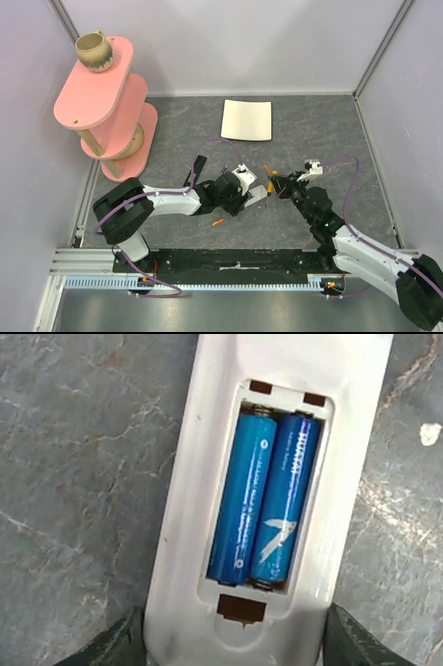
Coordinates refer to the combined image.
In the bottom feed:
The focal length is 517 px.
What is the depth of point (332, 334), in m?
0.127
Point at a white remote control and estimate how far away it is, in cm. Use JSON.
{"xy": [275, 358], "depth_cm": 12.6}
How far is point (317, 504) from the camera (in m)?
0.135
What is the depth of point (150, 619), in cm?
13.9
